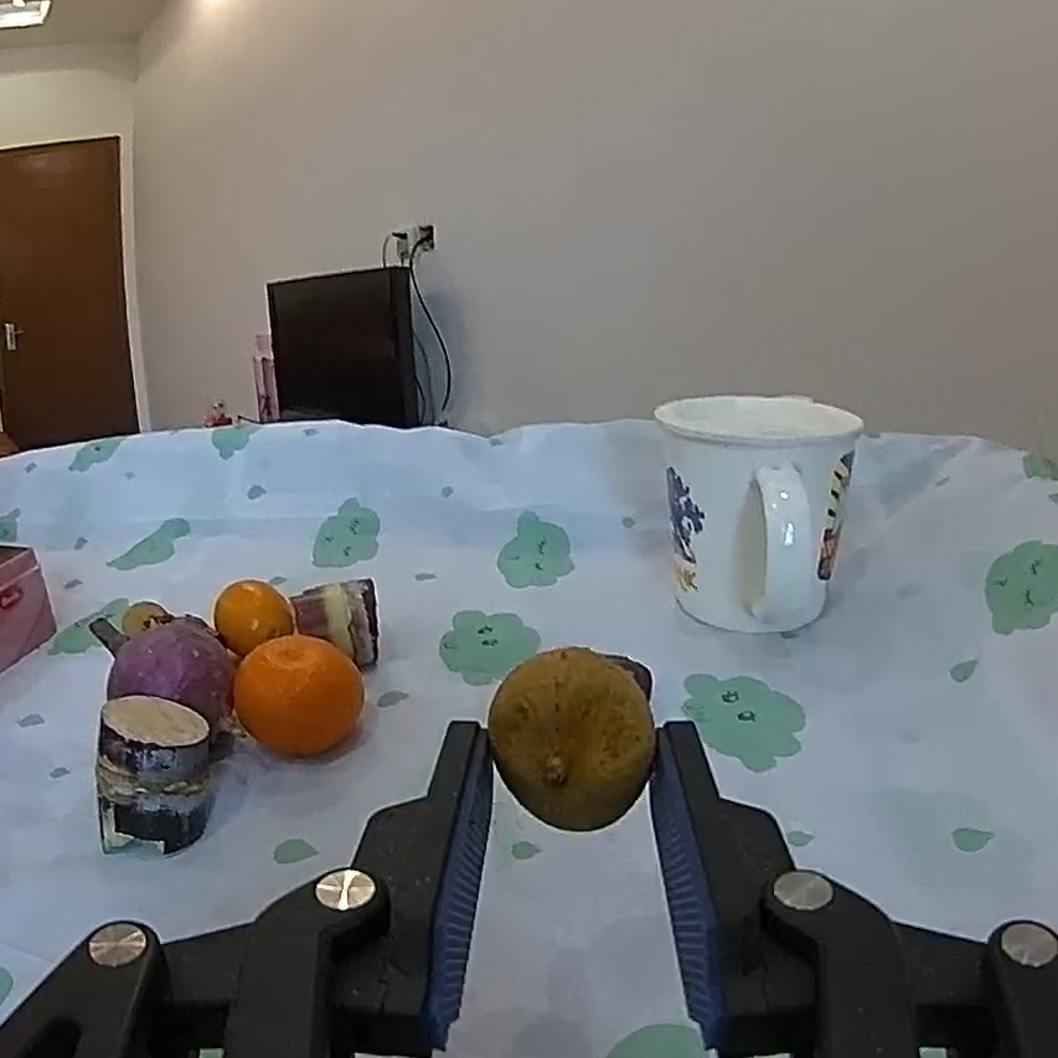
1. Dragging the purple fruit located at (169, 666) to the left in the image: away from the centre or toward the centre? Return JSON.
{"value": "away from the centre"}
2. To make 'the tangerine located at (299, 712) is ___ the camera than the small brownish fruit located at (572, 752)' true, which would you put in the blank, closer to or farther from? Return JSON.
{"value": "farther from"}
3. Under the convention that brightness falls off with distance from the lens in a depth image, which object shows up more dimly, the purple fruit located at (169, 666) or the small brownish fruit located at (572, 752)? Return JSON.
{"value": "the purple fruit"}
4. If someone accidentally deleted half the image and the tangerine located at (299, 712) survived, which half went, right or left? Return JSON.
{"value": "right"}
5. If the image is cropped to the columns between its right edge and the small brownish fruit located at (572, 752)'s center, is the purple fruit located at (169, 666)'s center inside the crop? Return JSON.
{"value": "no"}
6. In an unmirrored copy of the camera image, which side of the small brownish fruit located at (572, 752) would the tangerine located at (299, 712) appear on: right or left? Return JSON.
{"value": "left"}
